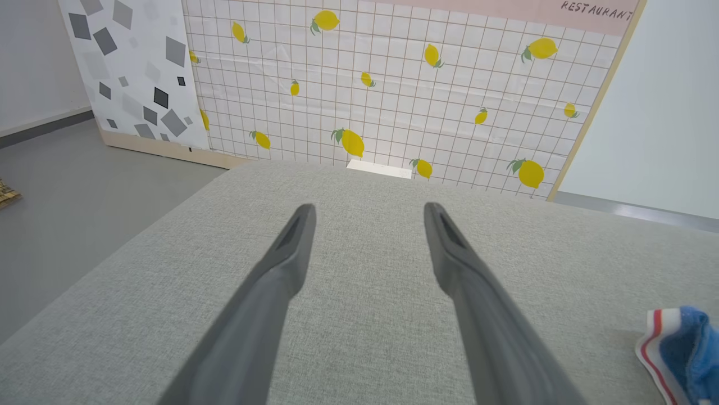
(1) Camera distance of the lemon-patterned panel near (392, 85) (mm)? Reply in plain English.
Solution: From the viewpoint of this photo, the lemon-patterned panel near (392, 85) is 823 mm away.
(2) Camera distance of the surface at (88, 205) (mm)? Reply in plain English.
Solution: From the viewpoint of this photo, the surface at (88, 205) is 902 mm away.
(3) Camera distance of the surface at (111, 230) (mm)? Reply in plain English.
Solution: From the viewpoint of this photo, the surface at (111, 230) is 812 mm away.
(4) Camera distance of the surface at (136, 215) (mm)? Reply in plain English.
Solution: From the viewpoint of this photo, the surface at (136, 215) is 876 mm away.
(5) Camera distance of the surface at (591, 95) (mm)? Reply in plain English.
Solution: From the viewpoint of this photo, the surface at (591, 95) is 732 mm away.
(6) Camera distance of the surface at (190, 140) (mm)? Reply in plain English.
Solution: From the viewpoint of this photo, the surface at (190, 140) is 1089 mm away.
